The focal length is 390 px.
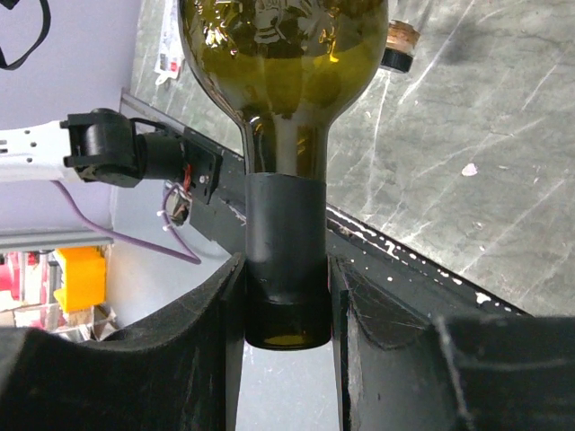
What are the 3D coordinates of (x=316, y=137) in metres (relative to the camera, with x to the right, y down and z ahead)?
(0.010, -0.026, 0.131)

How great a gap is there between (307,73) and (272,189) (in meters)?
0.04

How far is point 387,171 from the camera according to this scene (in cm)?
31.9

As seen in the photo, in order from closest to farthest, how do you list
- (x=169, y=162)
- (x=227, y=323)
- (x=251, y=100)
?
(x=227, y=323), (x=251, y=100), (x=169, y=162)

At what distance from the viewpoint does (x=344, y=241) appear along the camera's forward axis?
14.01 inches

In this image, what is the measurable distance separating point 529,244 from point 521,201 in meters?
0.03

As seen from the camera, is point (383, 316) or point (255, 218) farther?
point (255, 218)

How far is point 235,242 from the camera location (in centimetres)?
48.1

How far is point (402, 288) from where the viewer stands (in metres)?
0.31

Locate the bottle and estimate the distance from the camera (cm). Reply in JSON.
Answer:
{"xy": [283, 55], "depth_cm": 11.7}

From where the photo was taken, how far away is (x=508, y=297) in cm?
24.9

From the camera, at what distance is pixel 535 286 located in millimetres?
237

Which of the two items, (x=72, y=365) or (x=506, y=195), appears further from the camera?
(x=506, y=195)

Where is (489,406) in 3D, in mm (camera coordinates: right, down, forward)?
(15, 14, 29)

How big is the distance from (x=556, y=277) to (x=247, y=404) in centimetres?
37.6

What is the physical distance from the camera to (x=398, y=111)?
30.9 cm

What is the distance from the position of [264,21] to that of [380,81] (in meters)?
0.23

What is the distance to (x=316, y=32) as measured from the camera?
11.6cm
